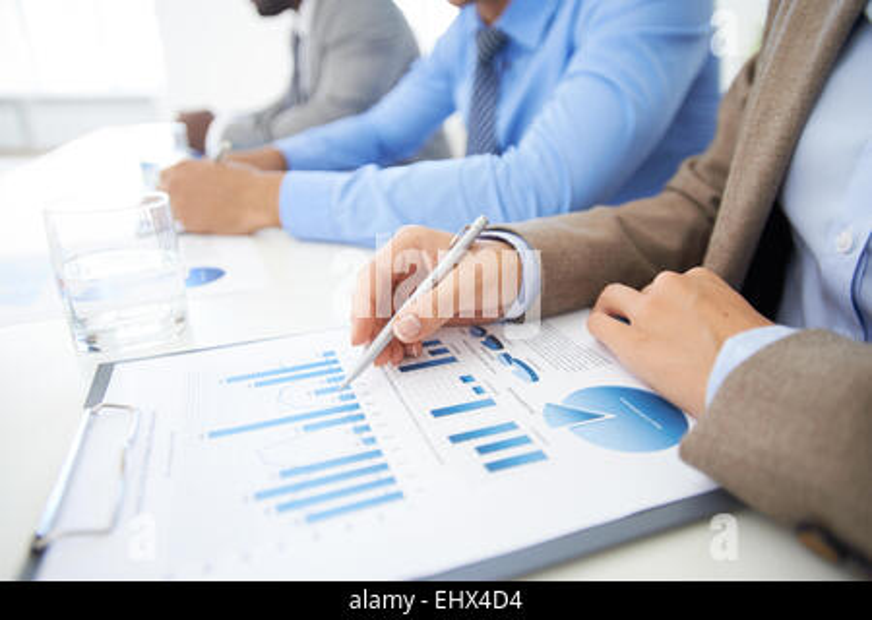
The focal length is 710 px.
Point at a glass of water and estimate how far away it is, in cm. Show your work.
Location: (119, 274)
Opposite edges: (95, 206), (144, 345)
Span in pixels = sqrt((144 - 95)^2 + (345 - 206)^2) = 147 px
Real span: about 8.4 cm
Depth = focal length * real span / span in pixels = 710 * 8.4 / 147 = 40.6 cm
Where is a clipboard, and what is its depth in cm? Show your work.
Location: (467, 570)
Opposite edges: (61, 471), (741, 506)
Span in pixels = sqrt((741 - 61)^2 + (506 - 471)^2) = 681 px
Real span: about 23.7 cm
Depth = focal length * real span / span in pixels = 710 * 23.7 / 681 = 24.7 cm
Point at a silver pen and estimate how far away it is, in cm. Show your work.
Location: (423, 287)
Opposite edges: (340, 388), (485, 217)
Span in pixels = sqrt((485 - 340)^2 + (388 - 217)^2) = 224 px
Real span: about 11.5 cm
Depth = focal length * real span / span in pixels = 710 * 11.5 / 224 = 36.5 cm
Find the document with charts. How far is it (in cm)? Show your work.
Location: (371, 458)
Opposite edges: (68, 498), (685, 423)
Span in pixels = sqrt((685 - 68)^2 + (498 - 423)^2) = 622 px
Real span: about 24.6 cm
Depth = focal length * real span / span in pixels = 710 * 24.6 / 622 = 28.1 cm
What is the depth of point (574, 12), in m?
0.621
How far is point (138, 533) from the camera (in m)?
0.249
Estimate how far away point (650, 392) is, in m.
0.327
